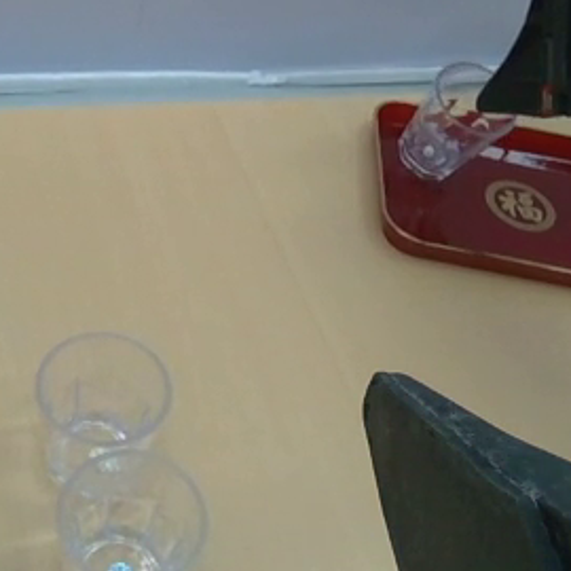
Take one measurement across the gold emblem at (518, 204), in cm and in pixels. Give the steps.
Real size ≈ 5.5 cm
Edges: (486, 188), (552, 221)
Size in the image = √((552 − 486)² + (221 − 188)²) = 74 px
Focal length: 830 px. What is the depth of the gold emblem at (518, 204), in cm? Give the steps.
Distance from the camera = focal length × real size / size in the image = 830 × 5.5 / 74 = 61.7 cm
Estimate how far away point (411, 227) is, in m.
0.595
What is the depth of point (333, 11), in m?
0.684
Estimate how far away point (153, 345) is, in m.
0.493
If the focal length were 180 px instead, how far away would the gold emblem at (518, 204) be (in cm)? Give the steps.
Distance from the camera = focal length × real size / size in the image = 180 × 5.5 / 74 = 13.4 cm
